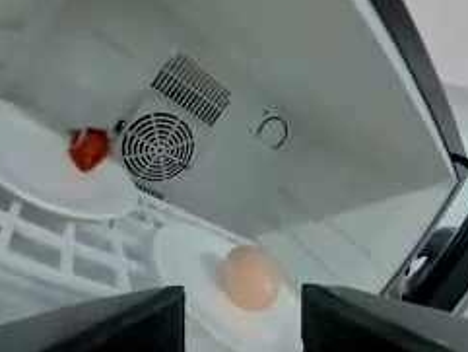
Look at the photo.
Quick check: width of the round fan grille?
7.8 cm.
